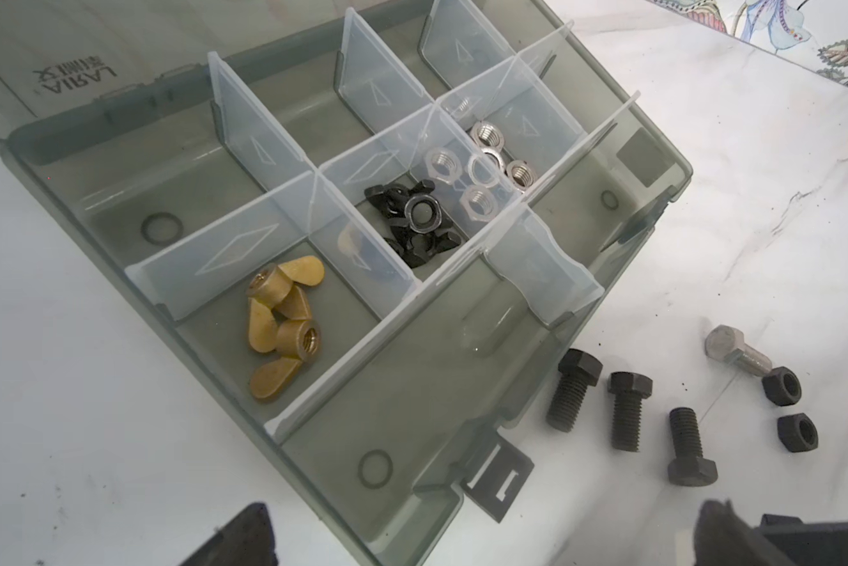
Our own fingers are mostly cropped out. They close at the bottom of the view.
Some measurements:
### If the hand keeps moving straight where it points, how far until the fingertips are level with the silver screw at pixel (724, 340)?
193 millimetres

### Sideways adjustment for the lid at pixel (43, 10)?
209 millimetres to the left

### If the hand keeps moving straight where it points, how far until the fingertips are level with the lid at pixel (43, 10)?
178 millimetres

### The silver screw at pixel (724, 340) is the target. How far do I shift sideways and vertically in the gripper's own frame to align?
172 millimetres to the right / 84 millimetres down

